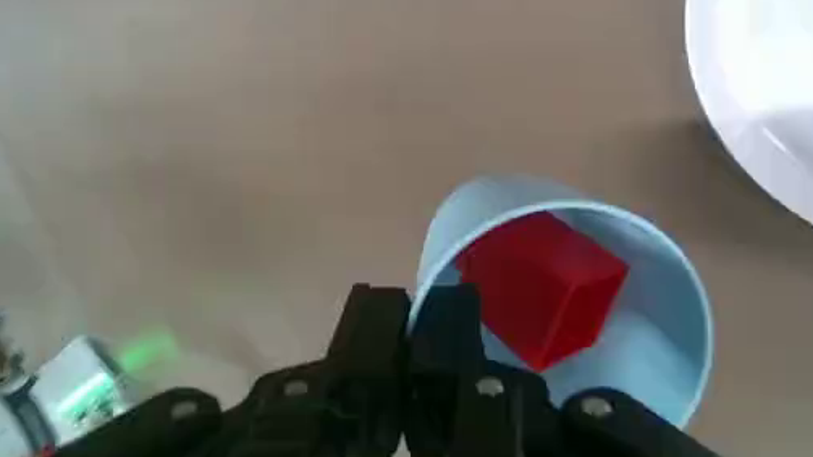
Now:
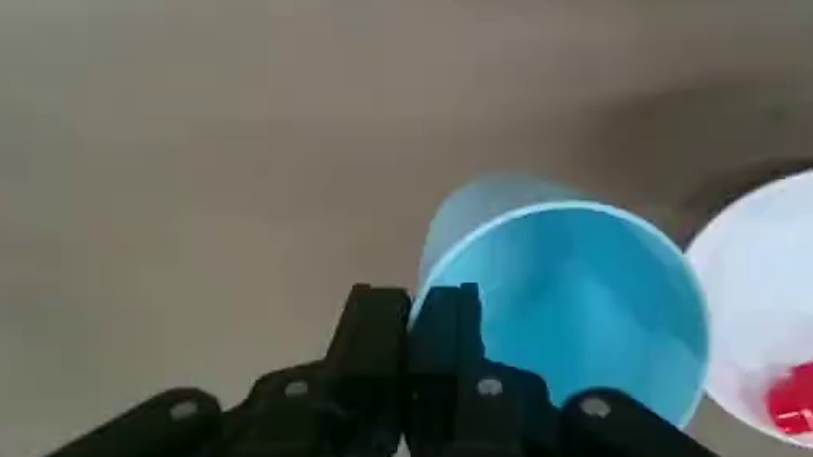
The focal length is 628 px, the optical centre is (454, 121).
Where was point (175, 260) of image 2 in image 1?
[244, 102]
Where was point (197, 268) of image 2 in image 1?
[260, 107]
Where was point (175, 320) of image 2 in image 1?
[256, 167]
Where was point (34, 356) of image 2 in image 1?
[181, 216]
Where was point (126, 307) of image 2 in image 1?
[223, 158]
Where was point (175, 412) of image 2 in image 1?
on the gripper
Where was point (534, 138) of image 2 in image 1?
out of view
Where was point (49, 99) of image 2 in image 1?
out of view
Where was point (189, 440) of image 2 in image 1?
on the gripper
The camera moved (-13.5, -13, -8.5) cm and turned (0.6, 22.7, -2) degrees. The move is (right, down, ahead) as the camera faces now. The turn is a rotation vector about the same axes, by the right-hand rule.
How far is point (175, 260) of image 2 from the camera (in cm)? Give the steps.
Match in image 1: (244, 102)
Lens distortion: small
With the camera's turn undone = (244, 102) rotated by (-0.6, -22.7, 2) degrees = (-94, 90)
Parallax in x = -94 - 175 = -269 px
Pixels from centre = -94 - 454 = -548 px
Depth = (focal length * move right - pixels from centre * move ahead) / parallax = (628 * (-13.5) - (-548) * (-8.5)) / (-269) = (-8478 - 4658) / (-269) = -13136 / (-269) = 48.8 cm
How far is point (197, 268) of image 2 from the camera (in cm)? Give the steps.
Match in image 1: (260, 107)
Lens distortion: small
With the camera's turn undone = (260, 107) rotated by (-0.6, -22.7, 2) degrees = (-70, 98)
Parallax in x = -70 - 197 = -267 px
Pixels from centre = -70 - 454 = -524 px
Depth = (focal length * move right - pixels from centre * move ahead) / parallax = (628 * (-13.5) - (-524) * (-8.5)) / (-267) = (-8478 - 4454) / (-267) = -12932 / (-267) = 48.4 cm
